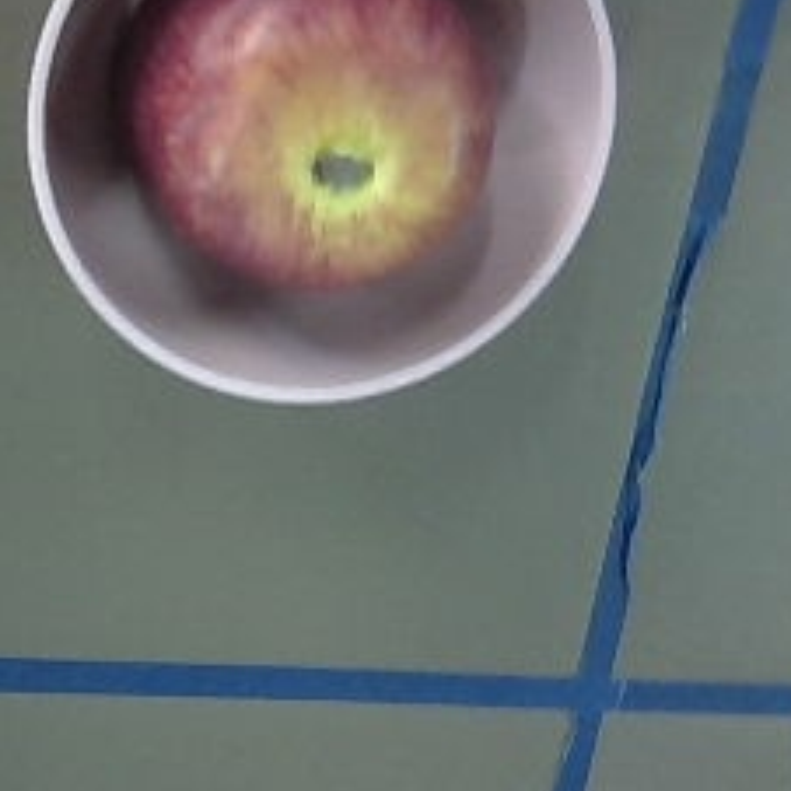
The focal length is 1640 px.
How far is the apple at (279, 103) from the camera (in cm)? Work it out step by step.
True size ≈ 7.3 cm
Opposite edges: (120, 103), (495, 103)
Apparent size = 495 − 120 = 375 px
Distance = focal length × true size ÷ apparent size = 1640 × 7.3 ÷ 375 = 31.9 cm
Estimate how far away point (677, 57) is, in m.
0.389
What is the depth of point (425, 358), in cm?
34.5
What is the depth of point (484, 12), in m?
0.349
